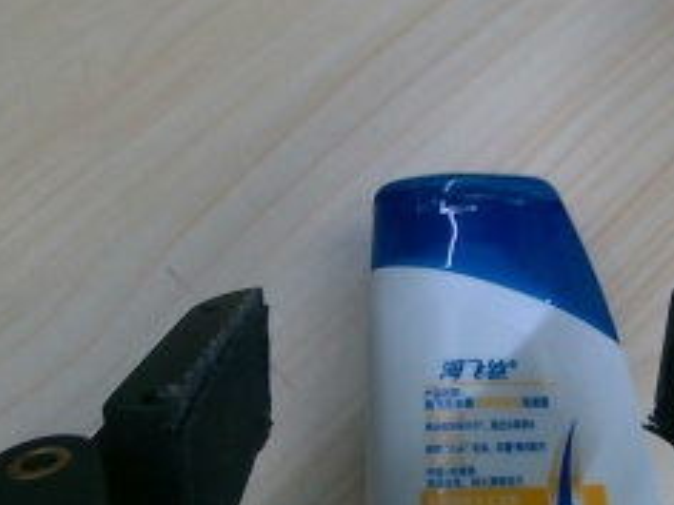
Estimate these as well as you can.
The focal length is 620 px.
<question>In this picture, how far from the camera is pixel [566, 164] in cm? Digits only.</question>
<answer>16.5</answer>
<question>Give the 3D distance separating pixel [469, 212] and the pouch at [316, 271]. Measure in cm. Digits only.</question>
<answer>pouch not found</answer>
